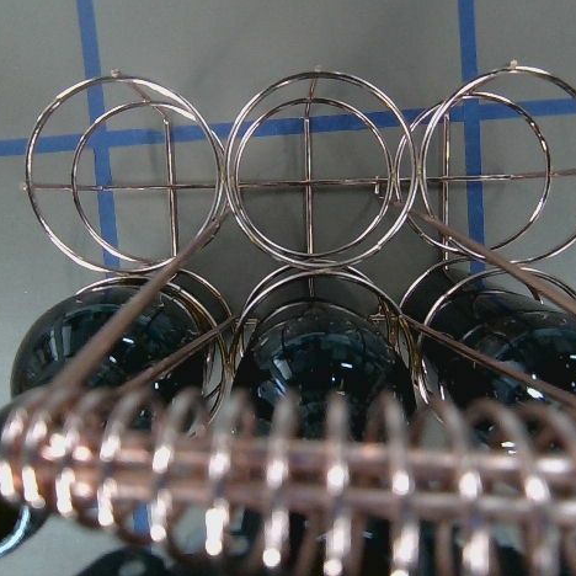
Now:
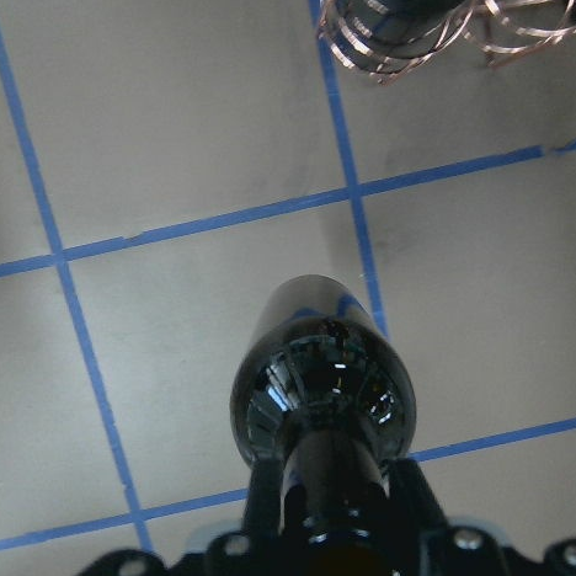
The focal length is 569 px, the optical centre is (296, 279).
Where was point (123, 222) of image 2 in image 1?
out of view
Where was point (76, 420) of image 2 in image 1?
out of view
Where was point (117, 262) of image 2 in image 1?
out of view
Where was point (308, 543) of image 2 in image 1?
moved
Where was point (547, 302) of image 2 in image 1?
out of view
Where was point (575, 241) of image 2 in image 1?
out of view
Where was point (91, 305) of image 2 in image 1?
out of view
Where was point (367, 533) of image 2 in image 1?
moved
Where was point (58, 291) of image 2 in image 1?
out of view
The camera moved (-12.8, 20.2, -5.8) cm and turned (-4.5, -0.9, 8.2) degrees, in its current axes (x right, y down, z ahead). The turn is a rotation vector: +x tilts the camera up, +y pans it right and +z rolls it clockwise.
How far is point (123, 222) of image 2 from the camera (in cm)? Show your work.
Match in image 1: out of view, so can't triangulate
Depth ≈ 45.8 cm
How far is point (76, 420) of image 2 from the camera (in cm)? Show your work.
Match in image 1: out of view, so can't triangulate
Depth ≈ 48.8 cm
